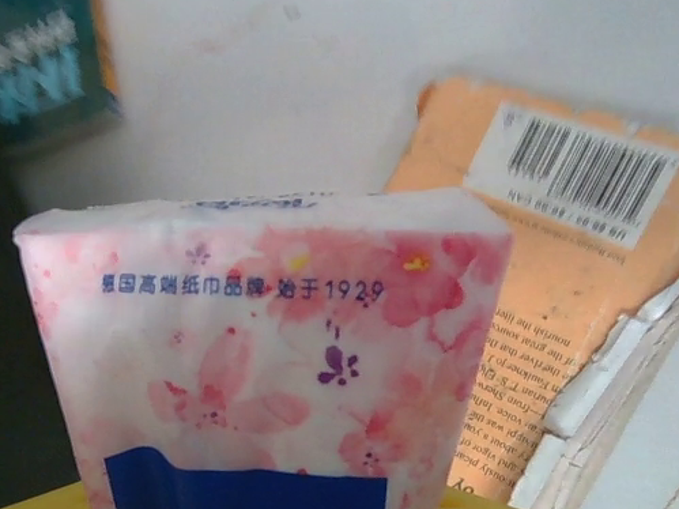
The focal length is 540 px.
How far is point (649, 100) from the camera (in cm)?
18.6
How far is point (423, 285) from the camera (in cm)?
4.9
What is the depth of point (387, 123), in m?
0.22
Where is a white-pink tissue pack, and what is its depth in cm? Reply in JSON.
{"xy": [267, 429], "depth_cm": 5.2}
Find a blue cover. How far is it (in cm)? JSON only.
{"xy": [36, 61], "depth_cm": 26.4}
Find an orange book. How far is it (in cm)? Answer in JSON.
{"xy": [539, 252], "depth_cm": 17.4}
